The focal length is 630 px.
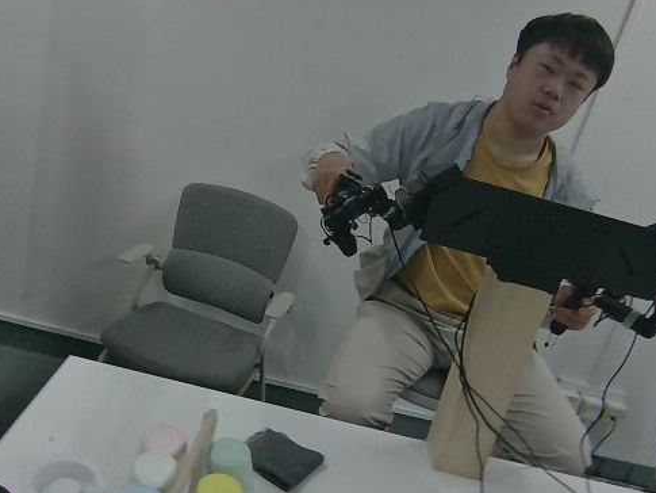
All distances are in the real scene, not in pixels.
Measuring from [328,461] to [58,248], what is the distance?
1747mm

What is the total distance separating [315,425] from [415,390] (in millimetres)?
421

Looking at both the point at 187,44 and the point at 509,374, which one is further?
the point at 187,44

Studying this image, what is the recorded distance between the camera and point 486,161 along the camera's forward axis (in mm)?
1501

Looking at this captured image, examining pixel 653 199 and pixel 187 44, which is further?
pixel 653 199

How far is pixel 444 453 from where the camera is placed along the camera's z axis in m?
1.19

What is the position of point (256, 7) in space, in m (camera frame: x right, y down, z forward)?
(-0.252, -0.837, 2.227)

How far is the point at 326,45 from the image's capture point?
2268 millimetres

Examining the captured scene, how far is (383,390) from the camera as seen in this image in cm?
142.1

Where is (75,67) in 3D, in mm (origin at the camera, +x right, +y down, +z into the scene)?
(-918, -651, 2263)

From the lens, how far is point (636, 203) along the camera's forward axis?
97.21 inches

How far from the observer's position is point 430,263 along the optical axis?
1.62m

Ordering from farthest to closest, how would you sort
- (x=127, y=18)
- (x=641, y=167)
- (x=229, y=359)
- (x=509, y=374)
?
(x=641, y=167), (x=127, y=18), (x=229, y=359), (x=509, y=374)

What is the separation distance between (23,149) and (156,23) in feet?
2.29

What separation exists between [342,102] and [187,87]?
0.57 metres

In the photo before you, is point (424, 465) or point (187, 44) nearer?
point (424, 465)

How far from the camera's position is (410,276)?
5.395ft

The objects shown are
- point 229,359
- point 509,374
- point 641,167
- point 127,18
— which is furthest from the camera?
point 641,167

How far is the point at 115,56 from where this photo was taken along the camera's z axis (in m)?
2.26

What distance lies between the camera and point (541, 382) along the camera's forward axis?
1467mm

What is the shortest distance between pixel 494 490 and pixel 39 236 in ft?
6.54

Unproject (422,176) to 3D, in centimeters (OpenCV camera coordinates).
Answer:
(16.5, -12.1, 111.1)

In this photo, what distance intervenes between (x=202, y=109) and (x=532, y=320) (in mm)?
1594
